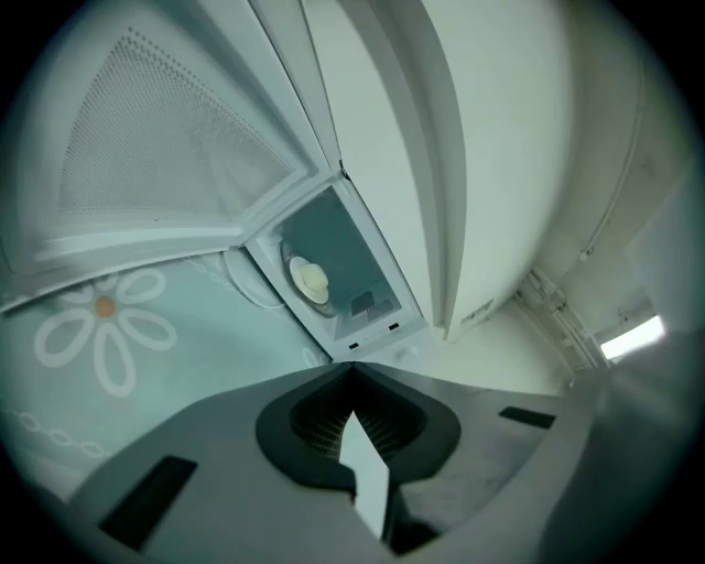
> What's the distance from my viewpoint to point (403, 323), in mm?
Approx. 363 millimetres.
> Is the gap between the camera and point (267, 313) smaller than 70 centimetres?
Yep.
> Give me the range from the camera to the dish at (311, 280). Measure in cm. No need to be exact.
Approx. 38 centimetres.
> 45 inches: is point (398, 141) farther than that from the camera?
Nope.
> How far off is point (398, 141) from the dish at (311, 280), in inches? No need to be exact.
Approx. 25 inches.
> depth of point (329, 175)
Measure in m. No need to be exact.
Approx. 0.25 metres.
